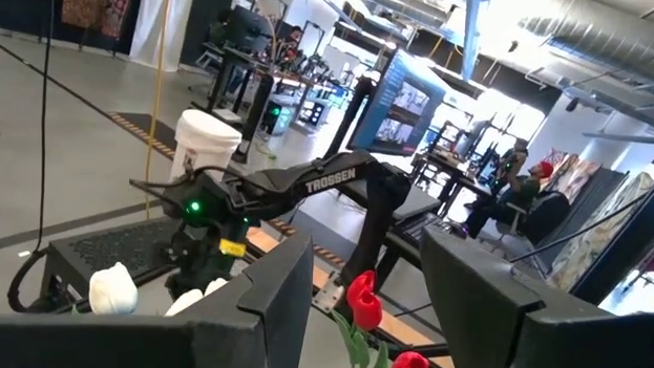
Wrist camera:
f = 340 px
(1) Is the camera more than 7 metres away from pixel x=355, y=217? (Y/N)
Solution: N
